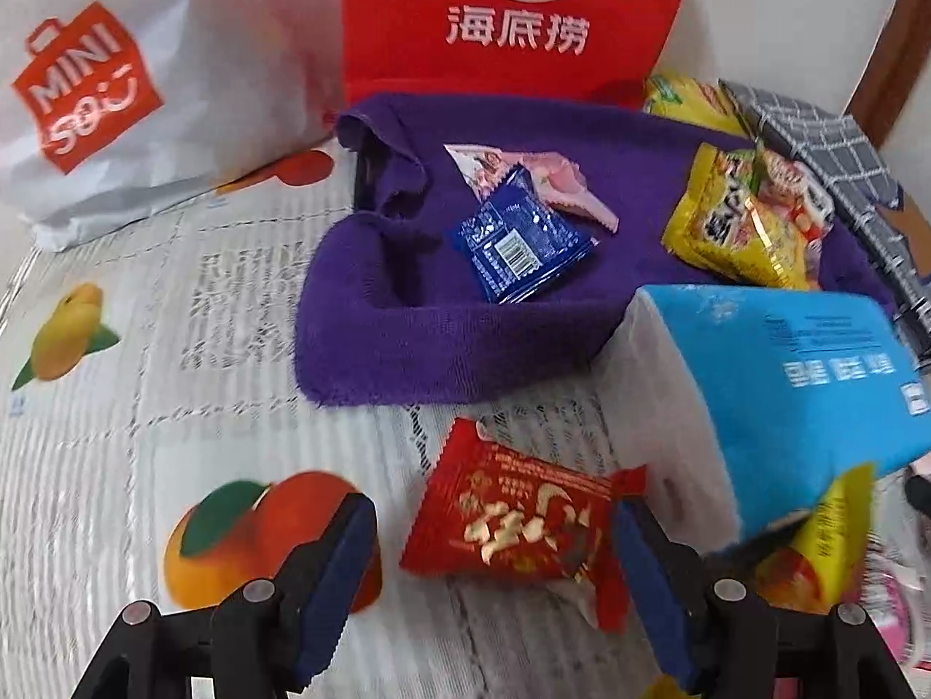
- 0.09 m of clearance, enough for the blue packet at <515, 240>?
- yep
